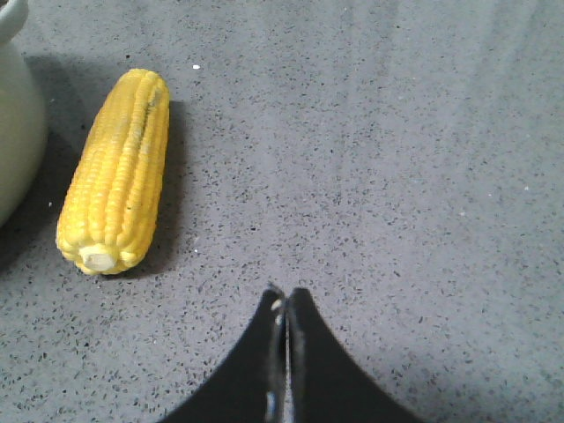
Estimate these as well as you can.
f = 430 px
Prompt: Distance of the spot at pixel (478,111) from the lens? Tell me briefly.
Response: About 33.1 cm.

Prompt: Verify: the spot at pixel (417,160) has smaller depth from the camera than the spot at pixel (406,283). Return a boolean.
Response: false

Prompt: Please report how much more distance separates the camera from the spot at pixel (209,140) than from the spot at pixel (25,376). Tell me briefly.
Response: It's 10.4 cm farther away.

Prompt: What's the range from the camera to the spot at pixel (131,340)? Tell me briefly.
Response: Its depth is about 22.5 cm.

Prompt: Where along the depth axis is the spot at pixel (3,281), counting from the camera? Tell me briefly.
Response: Maybe 25.0 cm.

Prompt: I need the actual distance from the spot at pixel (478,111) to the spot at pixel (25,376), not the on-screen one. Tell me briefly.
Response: They're about 33.8 cm apart.

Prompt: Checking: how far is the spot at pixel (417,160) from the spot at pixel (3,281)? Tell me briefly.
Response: ~26.9 cm

